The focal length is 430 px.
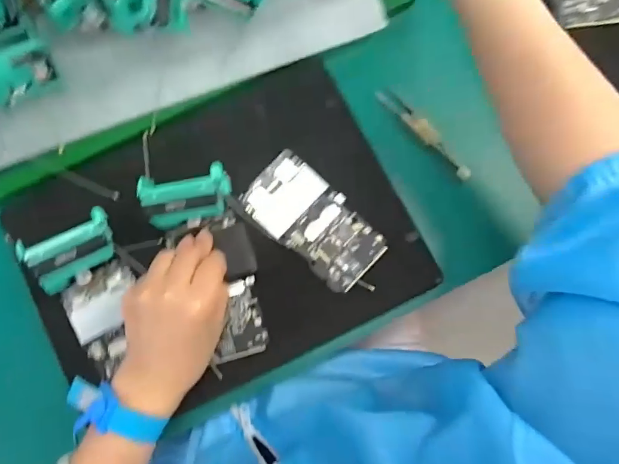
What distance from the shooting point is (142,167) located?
0.385 m

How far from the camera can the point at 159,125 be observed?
15.94 inches

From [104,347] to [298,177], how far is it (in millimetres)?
232

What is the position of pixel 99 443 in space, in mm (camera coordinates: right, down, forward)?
(-160, 161, 294)

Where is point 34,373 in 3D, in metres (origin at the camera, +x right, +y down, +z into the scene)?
(-0.285, 0.146, 0.396)

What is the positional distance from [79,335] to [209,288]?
143 millimetres

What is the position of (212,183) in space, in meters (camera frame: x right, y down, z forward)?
(-0.079, -0.038, 0.335)

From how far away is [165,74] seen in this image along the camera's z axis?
1.371ft

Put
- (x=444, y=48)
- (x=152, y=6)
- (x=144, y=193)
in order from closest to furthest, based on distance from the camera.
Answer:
(x=144, y=193), (x=152, y=6), (x=444, y=48)

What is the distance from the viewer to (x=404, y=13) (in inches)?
17.89

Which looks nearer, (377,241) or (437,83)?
(377,241)

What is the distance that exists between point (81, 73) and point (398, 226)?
0.330 metres

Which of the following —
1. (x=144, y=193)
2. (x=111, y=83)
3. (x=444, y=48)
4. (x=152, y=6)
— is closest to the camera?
(x=144, y=193)

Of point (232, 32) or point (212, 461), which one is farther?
point (232, 32)

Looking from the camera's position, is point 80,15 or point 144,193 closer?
point 144,193

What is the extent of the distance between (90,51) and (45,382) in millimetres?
335

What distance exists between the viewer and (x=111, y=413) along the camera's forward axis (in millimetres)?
281

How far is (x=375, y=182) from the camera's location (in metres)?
0.411

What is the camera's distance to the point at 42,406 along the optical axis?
1.308ft

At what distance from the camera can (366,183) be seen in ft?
1.347

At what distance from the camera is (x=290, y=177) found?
1.310 feet

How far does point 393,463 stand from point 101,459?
21.0 centimetres

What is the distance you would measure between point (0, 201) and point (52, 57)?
141 millimetres
